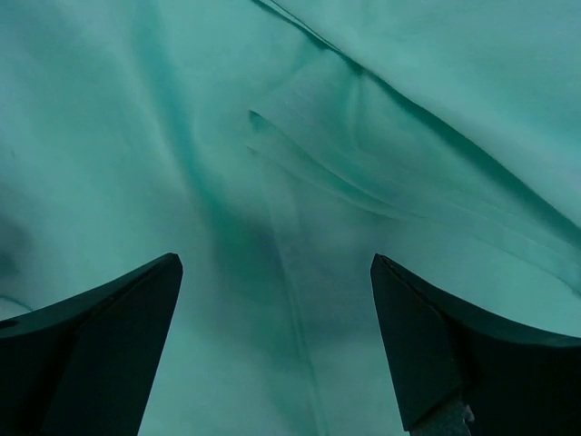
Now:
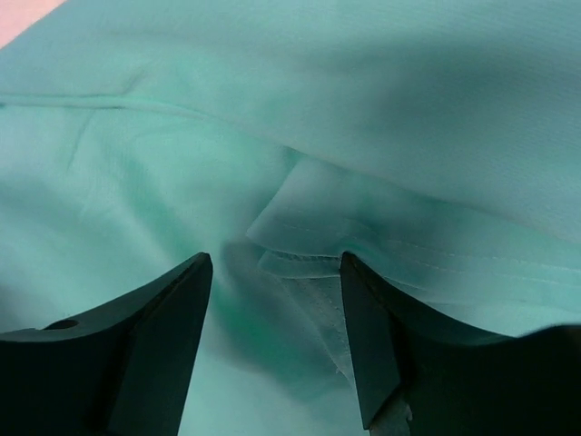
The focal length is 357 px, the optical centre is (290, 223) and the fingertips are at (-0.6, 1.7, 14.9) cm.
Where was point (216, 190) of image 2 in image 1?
[224, 60]
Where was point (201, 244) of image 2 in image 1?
[197, 110]
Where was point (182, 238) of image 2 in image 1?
[178, 98]
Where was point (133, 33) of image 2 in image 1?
out of view
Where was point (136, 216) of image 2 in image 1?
[135, 58]
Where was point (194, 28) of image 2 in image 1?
out of view
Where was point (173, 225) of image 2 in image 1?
[172, 82]
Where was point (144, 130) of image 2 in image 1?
out of view
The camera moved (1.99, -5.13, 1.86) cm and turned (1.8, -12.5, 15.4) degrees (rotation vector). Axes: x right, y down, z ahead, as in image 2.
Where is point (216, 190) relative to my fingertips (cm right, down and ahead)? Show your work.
Match in image 1: (224, 60)
Lens distortion: small
Without the rotation = (224, 60) rotated by (-1.8, 12.5, -15.4) degrees = (264, 90)
Parallax in y = 90 - 190 = -100 px
Pixels from centre = 90 - 223 = -133 px
Depth = (focal length * move down - pixels from centre * move ahead) / parallax = (357 * (-5.13) - (-133) * 1.86) / (-100) = (-1831.41 - (-247.38)) / (-100) = -1584.03 / (-100) = 15.8 cm
Right of the camera = (x - centre x) * depth / focal length = (216 - 290) * 15.8 / 357 = -3.3 cm
Down from the camera = (y - centre y) * depth / focal length = (190 - 223) * 15.8 / 357 = -1.5 cm
Offset = (right, down, depth) - fingertips = (-3.3, -1.5, 15.8) - (-0.6, 1.7, 14.9) = (-2.7, -3.2, 0.9) cm
Is that point where the fingertips would close? no
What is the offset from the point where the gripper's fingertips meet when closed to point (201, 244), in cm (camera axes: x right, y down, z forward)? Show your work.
Match in image 1: (197, 110)
Lens distortion: small
Without the rotation = (197, 110) rotated by (-1.8, 12.5, -15.4) degrees = (253, 143)
Parallax in y = 143 - 244 = -101 px
Pixels from centre = 143 - 223 = -80 px
Depth = (focal length * move down - pixels from centre * move ahead) / parallax = (357 * (-5.13) - (-80) * 1.86) / (-101) = (-1831.41 - (-148.8)) / (-101) = -1682.61 / (-101) = 16.7 cm
Right of the camera = (x - centre x) * depth / focal length = (201 - 290) * 16.7 / 357 = -4.2 cm
Down from the camera = (y - centre y) * depth / focal length = (244 - 223) * 16.7 / 357 = 1.0 cm
Offset = (right, down, depth) - fingertips = (-4.2, 1.0, 16.7) - (-0.6, 1.7, 14.9) = (-3.6, -0.7, 1.8) cm
Is that point where the fingertips would close? no
